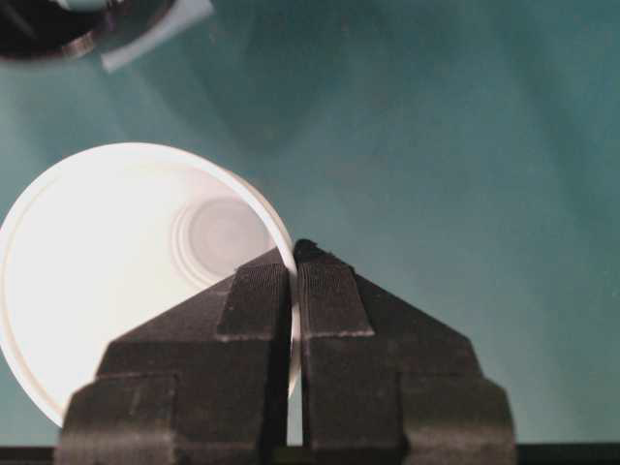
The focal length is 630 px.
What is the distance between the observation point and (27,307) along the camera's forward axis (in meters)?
0.17

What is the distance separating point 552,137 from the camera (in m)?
0.26

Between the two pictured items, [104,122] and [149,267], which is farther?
[104,122]

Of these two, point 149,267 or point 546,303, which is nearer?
point 149,267

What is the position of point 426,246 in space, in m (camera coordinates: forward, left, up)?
(0.277, -0.053, -0.002)

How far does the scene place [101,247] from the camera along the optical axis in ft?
0.59

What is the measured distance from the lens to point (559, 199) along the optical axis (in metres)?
0.27

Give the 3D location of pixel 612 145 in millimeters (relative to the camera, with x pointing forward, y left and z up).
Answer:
(260, -127, 40)

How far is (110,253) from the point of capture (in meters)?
0.18

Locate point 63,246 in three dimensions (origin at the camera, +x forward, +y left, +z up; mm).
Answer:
(174, 67, -1)

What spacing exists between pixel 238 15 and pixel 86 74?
0.235 ft

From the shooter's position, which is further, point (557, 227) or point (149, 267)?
point (557, 227)

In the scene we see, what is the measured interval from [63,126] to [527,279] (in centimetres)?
21.6

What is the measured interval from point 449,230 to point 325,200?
0.06 m

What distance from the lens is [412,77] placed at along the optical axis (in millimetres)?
261

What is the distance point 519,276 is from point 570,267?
0.85 inches

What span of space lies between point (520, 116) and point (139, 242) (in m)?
0.17

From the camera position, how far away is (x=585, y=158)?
262 millimetres

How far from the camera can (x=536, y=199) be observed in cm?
26.8

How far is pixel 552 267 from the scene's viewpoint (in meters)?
0.27

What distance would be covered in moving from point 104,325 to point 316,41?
0.15 metres
